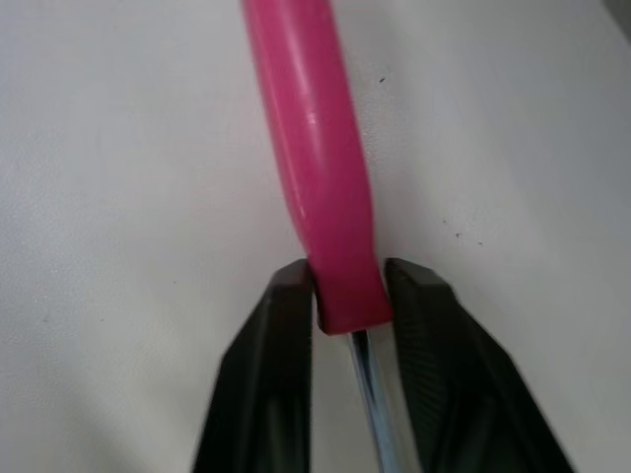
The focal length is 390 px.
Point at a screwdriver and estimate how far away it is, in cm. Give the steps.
Pixel: (311, 147)
Opposite edges: (300, 240), (372, 225)
Span in pixels = √((372 − 300)² + (240 − 225)²) = 74 px
Physical span ≈ 1.6 cm
Depth = focal length × physical span / span in pixels = 390 × 1.6 / 74 = 8.4 cm
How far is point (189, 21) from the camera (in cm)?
9.7
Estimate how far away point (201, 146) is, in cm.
10.0
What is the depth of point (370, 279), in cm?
8.7
